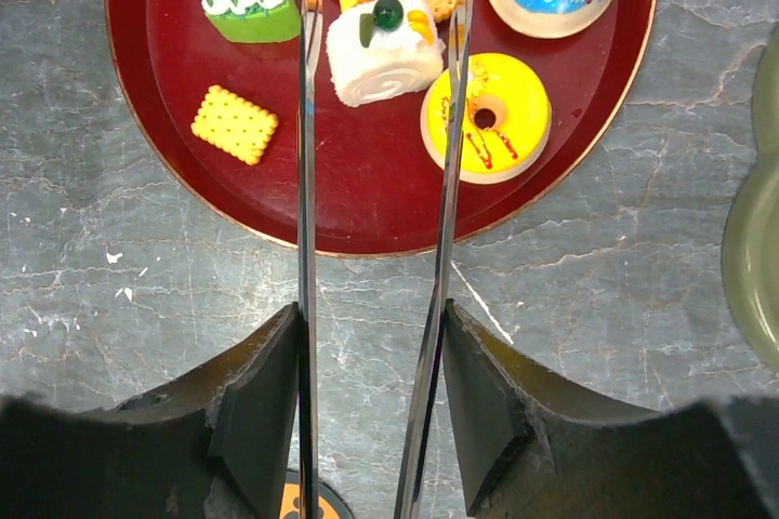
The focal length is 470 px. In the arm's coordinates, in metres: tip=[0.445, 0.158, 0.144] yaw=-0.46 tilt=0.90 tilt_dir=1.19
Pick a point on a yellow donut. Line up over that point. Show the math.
Yellow donut: at (505, 91)
Spot straight below the gripper: (395, 291)
Error right in the picture ≈ 0.059 m
Error up in the picture ≈ 0.105 m
Picture right, in the arm's axes = (cos(yaw), sin(yaw)) = (cos(-0.46), sin(-0.46)) = (0.896, -0.444)
Picture up, in the arm's axes = (-sin(yaw), cos(yaw)) = (0.444, 0.896)
Move = error right · picture right + error up · picture up = 0.059 · (0.896, -0.444) + 0.105 · (0.444, 0.896) = (0.099, 0.068) m
New position = tip + move = (0.445, 0.158) + (0.099, 0.068) = (0.544, 0.226) m
Length of the move = √(0.099² + 0.068²) = 0.120 m
Lined up to begin with (within 0.02 m)? 0.120 ≥ 0.02, so no
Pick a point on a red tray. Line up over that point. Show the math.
Red tray: at (174, 58)
Spot straight below the gripper: (395, 291)
Error right in the picture ≈ -0.136 m
Error up in the picture ≈ 0.142 m
Picture right, in the arm's axes = (cos(yaw), sin(yaw)) = (cos(-0.46), sin(-0.46)) = (0.896, -0.444)
Picture up, in the arm's axes = (-sin(yaw), cos(yaw)) = (0.444, 0.896)
Move = error right · picture right + error up · picture up = -0.136 · (0.896, -0.444) + 0.142 · (0.444, 0.896) = (-0.059, 0.188) m
New position = tip + move = (0.445, 0.158) + (-0.059, 0.188) = (0.386, 0.346) m
Length of the move = √((-0.059)² + 0.188²) = 0.197 m
Lined up to begin with (within 0.02 m)? 0.197 ≥ 0.02, so no
